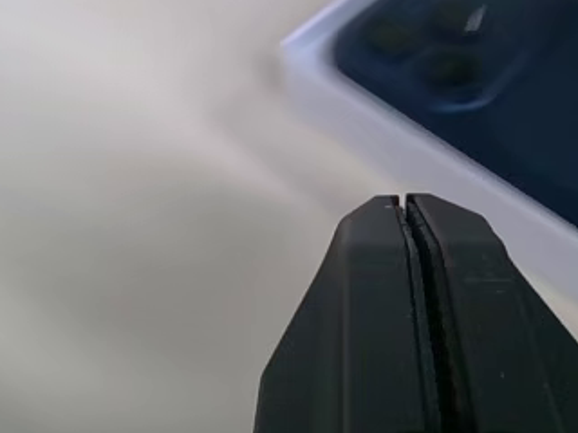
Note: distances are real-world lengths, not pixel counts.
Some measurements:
Tell me the distance between the spot at pixel (336, 67) and the spot at pixel (206, 202). Reply in plain English. The distance is about 4.4 centimeters.
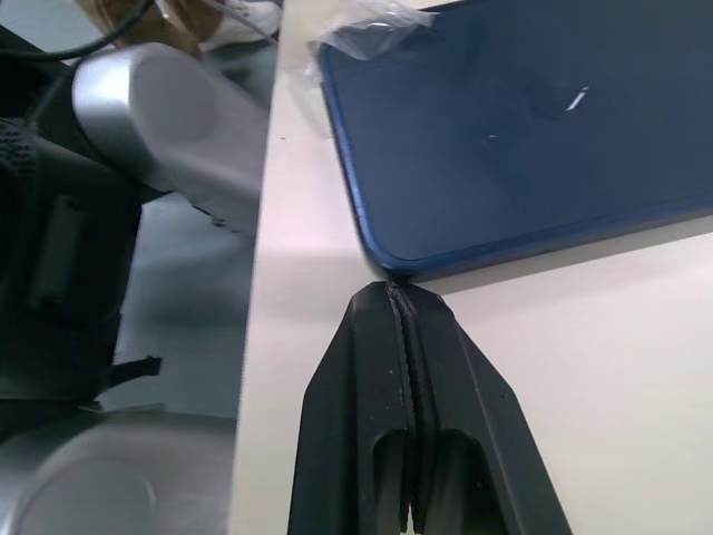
Tell me the distance between the spot at pixel (58, 509) and the spot at pixel (37, 302). Reply in plain English. The distance is about 9.7 centimeters.
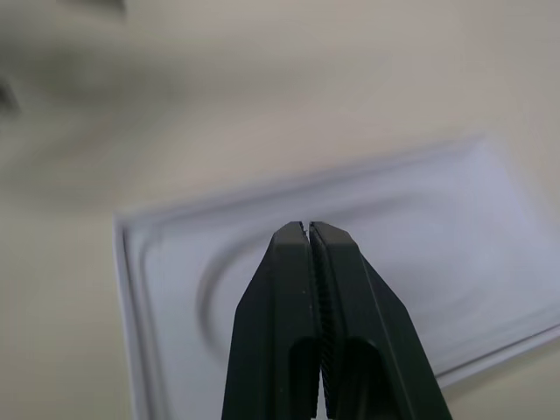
Tell me the distance between the spot at pixel (290, 297) and the spot at pixel (131, 295). Reply in plain English. The distance is about 8.6 centimeters.
